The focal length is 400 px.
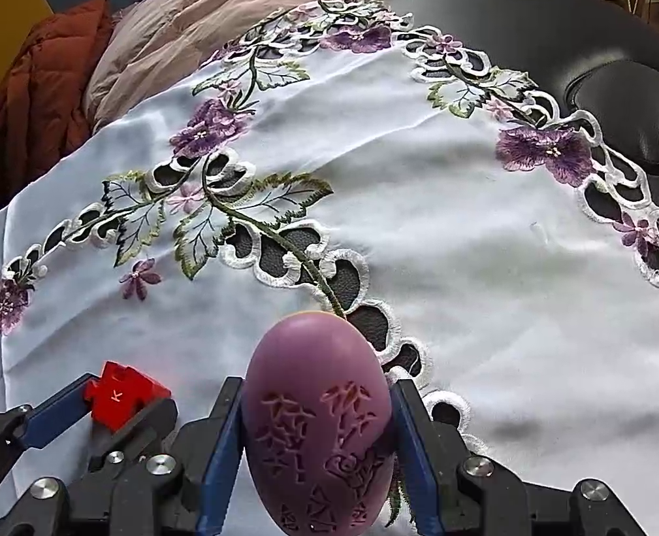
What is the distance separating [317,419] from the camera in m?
0.10

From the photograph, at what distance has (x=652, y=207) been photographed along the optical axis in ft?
0.56

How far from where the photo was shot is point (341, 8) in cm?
34.2

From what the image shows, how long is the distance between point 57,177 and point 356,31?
0.29 meters

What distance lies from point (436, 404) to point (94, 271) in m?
0.21

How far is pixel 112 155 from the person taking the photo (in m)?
0.29

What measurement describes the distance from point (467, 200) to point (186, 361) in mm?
162

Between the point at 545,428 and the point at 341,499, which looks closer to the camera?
the point at 341,499

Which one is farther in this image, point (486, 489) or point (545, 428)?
point (545, 428)

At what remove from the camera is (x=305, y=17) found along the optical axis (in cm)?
34.5

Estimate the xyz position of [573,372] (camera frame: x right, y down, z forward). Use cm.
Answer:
(10.2, 4.2, 14.1)

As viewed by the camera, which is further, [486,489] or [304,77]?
[304,77]

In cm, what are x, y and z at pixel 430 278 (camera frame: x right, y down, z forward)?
(4.6, 0.4, 17.8)

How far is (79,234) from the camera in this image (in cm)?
24.7

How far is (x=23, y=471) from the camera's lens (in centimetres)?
16.2

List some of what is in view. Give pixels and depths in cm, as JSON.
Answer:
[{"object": "purple oval block", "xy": [318, 427], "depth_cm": 9.7}]

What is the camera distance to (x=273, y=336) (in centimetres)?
10.9

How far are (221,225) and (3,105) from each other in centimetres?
56.3
